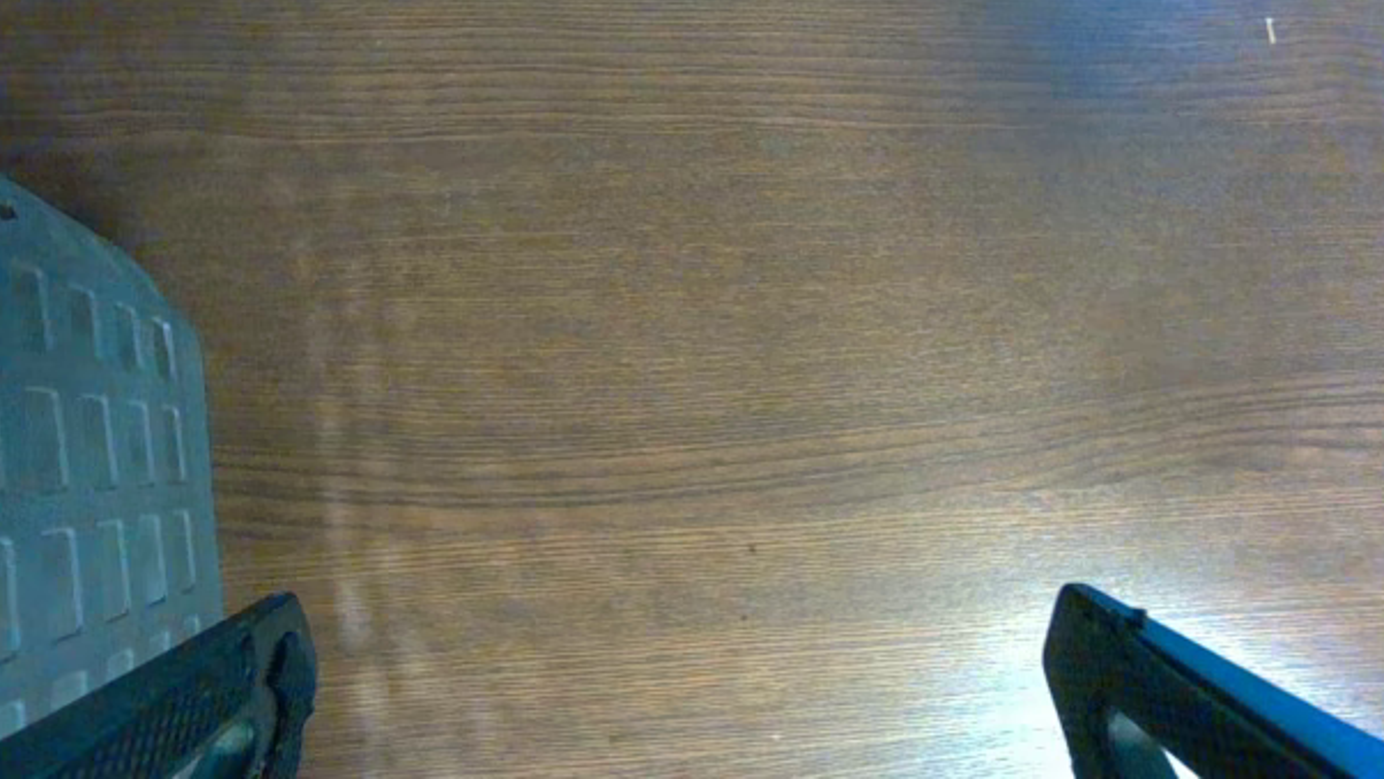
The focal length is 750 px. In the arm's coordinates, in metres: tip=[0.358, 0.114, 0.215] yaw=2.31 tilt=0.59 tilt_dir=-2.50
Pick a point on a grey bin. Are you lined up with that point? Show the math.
Grey bin: pixel (81, 545)
Going straight down, the gripper lands at: (647, 516)
Gap right in the picture ≈ -0.165 m
Gap up in the picture ≈ -0.004 m
Picture right, in the arm's axes = (cos(yaw), sin(yaw)) = (cos(2.31), sin(2.31)) = (-0.674, 0.739)
Picture up, in the arm's axes = (-sin(yaw), cos(yaw)) = (-0.739, -0.674)
Move = gap right · picture right + gap up · picture up = -0.165 · (-0.674, 0.739) + (-0.004) · (-0.739, -0.674) = (0.114, -0.119) m
Target = tip + move = (0.358, 0.114) + (0.114, -0.119) = (0.472, -0.005) m
Length of the move = √(0.114² + (-0.119)²) = 0.165 m
Lined up (within 0.02 m)? 0.165 ≥ 0.02, so no
